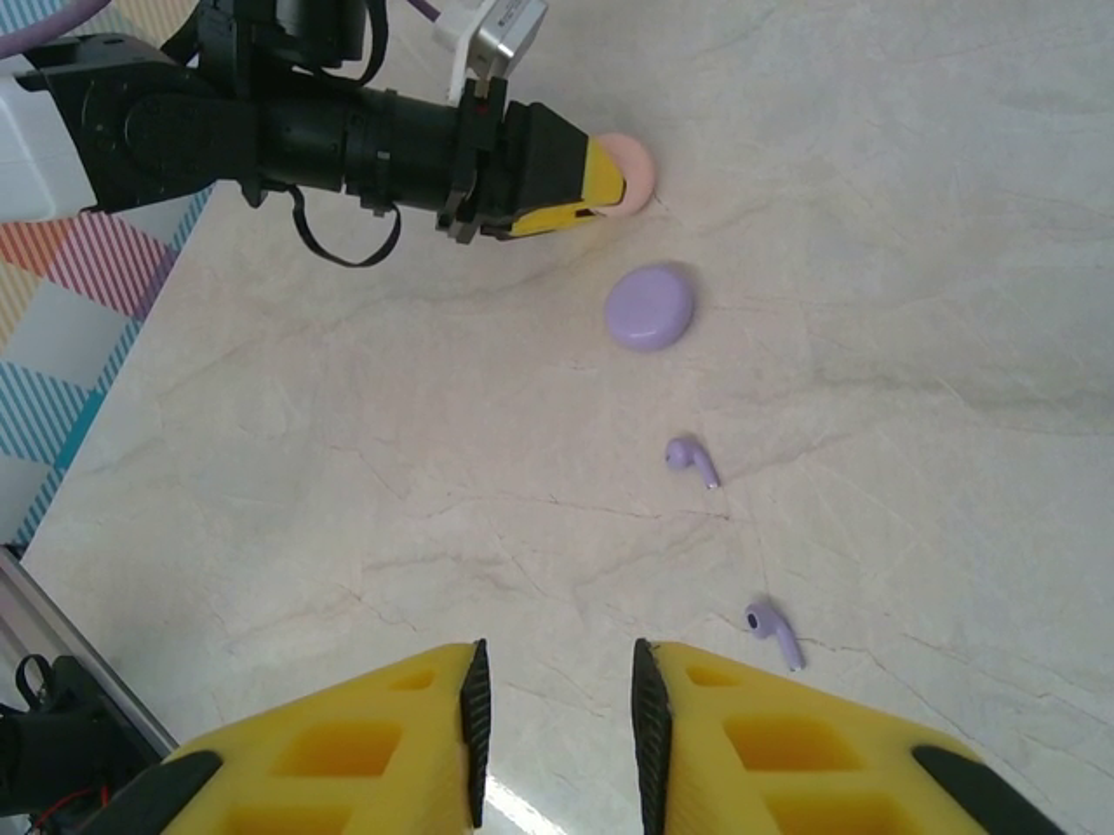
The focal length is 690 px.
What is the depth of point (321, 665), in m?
0.426
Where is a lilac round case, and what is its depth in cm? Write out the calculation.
Location: (648, 312)
Edges: (606, 307), (693, 307)
Apparent size = 693 - 606 = 87 px
Physical size ≈ 4.8 cm
Distance from the camera = focal length × physical size / apparent size = 690 × 4.8 / 87 = 38.1 cm
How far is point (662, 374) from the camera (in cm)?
37.5
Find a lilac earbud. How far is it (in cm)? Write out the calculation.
Location: (763, 618)
Edges: (751, 606), (803, 664)
Apparent size = √((803 - 751)² + (664 - 606)²) = 78 px
Physical size ≈ 3.2 cm
Distance from the camera = focal length × physical size / apparent size = 690 × 3.2 / 78 = 28.3 cm
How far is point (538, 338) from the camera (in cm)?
42.6
